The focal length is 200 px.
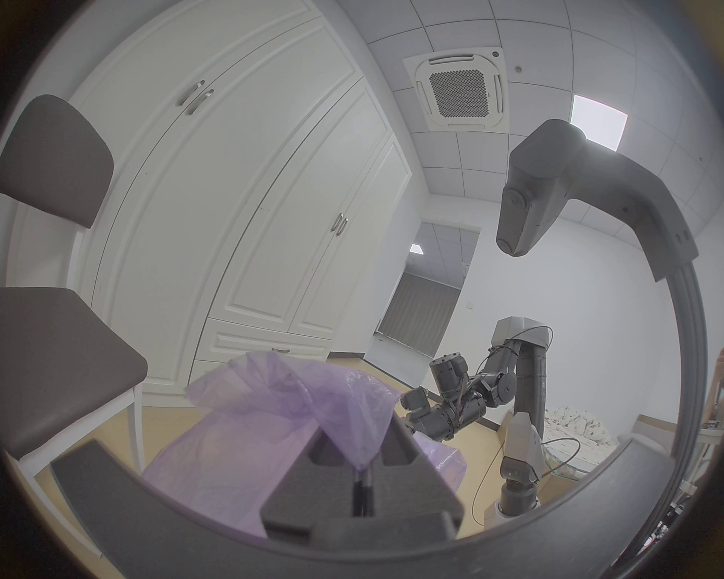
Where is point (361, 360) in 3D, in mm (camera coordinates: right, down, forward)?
(-7, 1035, 2747)

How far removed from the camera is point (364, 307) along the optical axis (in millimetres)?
2503

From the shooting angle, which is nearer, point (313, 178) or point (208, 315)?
point (208, 315)

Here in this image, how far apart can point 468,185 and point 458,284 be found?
4.163 metres

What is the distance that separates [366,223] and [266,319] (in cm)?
76.3

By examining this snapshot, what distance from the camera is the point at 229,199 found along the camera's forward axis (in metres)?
0.535

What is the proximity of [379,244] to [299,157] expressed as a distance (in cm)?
74.8

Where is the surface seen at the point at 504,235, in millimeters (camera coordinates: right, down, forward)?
(123, -46, 142)

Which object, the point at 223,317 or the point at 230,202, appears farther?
the point at 223,317

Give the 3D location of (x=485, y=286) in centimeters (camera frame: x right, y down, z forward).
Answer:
(156.9, -3.9, 221.2)

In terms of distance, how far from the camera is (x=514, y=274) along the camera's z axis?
6.721ft

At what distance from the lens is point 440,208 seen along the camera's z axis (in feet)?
9.243

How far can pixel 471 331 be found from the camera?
2.181 meters

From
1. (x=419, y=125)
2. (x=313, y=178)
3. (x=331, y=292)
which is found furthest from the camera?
(x=419, y=125)

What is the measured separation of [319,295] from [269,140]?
742 millimetres

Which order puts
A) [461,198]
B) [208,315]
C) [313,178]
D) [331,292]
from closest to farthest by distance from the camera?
[208,315] < [313,178] < [331,292] < [461,198]

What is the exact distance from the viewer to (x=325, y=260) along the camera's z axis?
0.978 meters

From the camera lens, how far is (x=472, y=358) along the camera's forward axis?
209.3cm

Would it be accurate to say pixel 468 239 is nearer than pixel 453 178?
No

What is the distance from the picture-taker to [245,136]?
48.4 centimetres

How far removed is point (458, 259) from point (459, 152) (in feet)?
10.397

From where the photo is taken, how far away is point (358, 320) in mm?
2500

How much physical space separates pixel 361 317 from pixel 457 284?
15.489 feet
